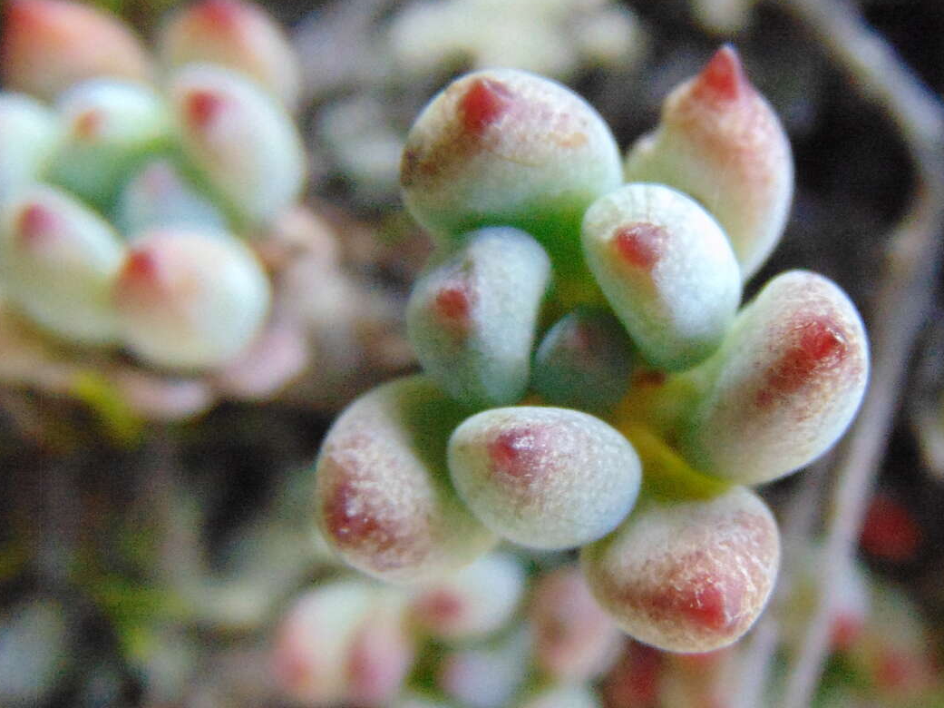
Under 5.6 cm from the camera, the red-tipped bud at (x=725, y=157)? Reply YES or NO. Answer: NO
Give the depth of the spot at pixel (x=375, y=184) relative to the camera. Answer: approx. 11.7 cm
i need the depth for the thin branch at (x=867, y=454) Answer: approx. 9.7 cm
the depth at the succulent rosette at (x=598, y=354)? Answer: approx. 7.5 cm
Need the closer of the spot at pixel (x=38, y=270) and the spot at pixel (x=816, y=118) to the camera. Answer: the spot at pixel (x=38, y=270)
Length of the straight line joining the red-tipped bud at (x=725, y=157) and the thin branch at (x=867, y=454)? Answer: approx. 2.8 cm
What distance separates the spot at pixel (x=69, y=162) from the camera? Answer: approx. 10.0 cm
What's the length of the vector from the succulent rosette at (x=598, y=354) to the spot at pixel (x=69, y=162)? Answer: approx. 4.5 cm
